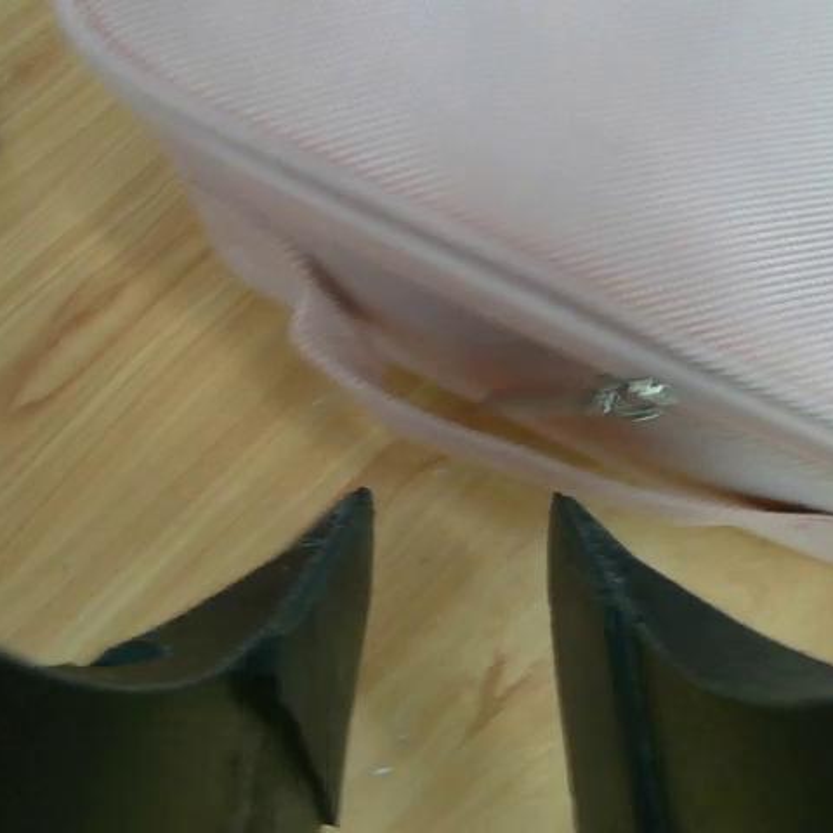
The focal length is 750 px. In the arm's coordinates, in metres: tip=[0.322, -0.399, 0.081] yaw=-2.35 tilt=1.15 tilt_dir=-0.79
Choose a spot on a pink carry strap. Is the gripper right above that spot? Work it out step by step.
Pink carry strap: at (325, 316)
Where the gripper would land: (453, 544)
Offset right in the image ≈ -0.031 m
Offset up in the image ≈ 0.047 m
Image right, in the arm's axes = (cos(yaw), sin(yaw)) = (cos(-2.35), sin(-2.35)) = (-0.703, -0.711)
Image up, in the arm's axes = (-sin(yaw), cos(yaw)) = (0.711, -0.703)
Move = offset right * image right + offset up * image up = -0.031 * (-0.703, -0.711) + 0.047 * (0.711, -0.703) = (0.055, -0.011) m
Target = tip + move = (0.322, -0.399) + (0.055, -0.011) = (0.377, -0.410) m
Distance to move = sqrt(0.055^2 + (-0.011)^2) = 0.056 m
Lined up (within 0.02 m)? 0.056 >= 0.02, so no
